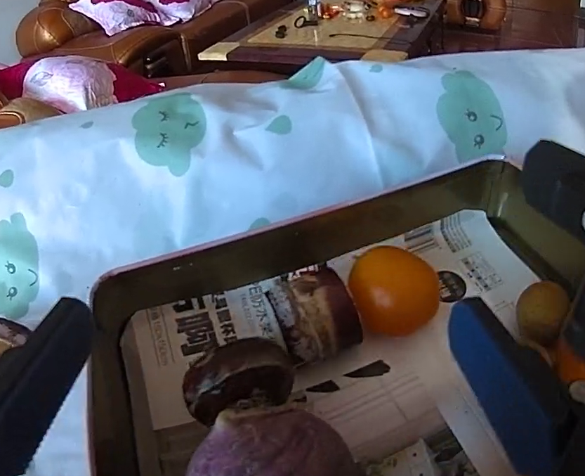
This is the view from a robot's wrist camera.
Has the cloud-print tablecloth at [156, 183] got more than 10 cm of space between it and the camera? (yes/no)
yes
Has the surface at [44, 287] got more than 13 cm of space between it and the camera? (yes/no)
yes
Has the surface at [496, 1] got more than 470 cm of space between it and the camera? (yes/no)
no
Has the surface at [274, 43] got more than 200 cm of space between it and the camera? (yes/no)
no
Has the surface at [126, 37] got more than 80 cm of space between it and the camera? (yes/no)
yes
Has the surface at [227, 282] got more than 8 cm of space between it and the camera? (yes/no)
yes
